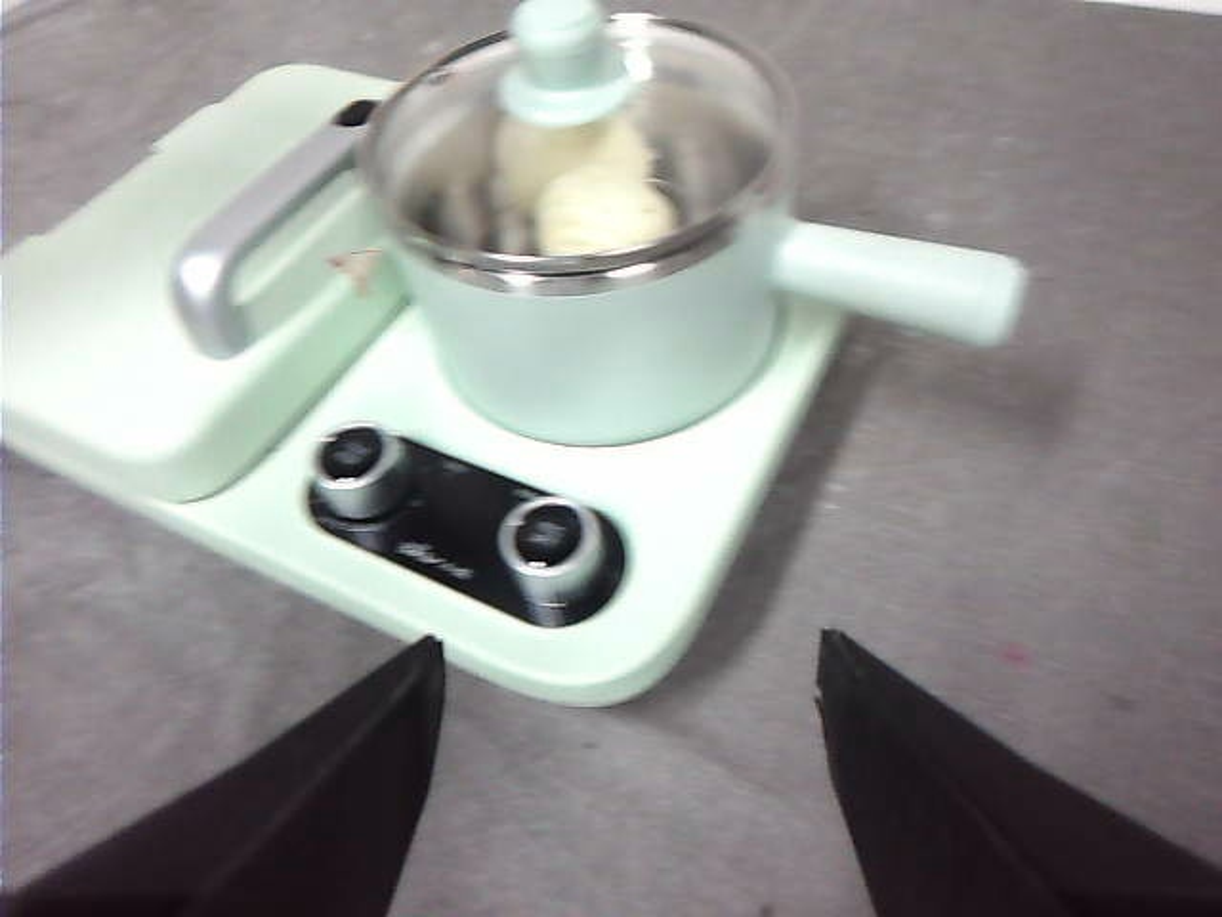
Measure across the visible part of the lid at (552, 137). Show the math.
Physical size ≈ 15.4 cm
Edge pixels: (365, 137), (783, 137)
Size in the image = 783 − 365 = 418 px
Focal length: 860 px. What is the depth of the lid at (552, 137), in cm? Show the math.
Depth = focal length × physical size / size in the image = 860 × 15.4 / 418 = 31.7 cm
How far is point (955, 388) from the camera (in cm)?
40.8
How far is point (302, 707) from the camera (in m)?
0.340
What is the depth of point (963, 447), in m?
0.387
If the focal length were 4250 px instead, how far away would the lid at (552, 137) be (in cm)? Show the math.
Depth = focal length × physical size / size in the image = 4250 × 15.4 / 418 = 156.6 cm
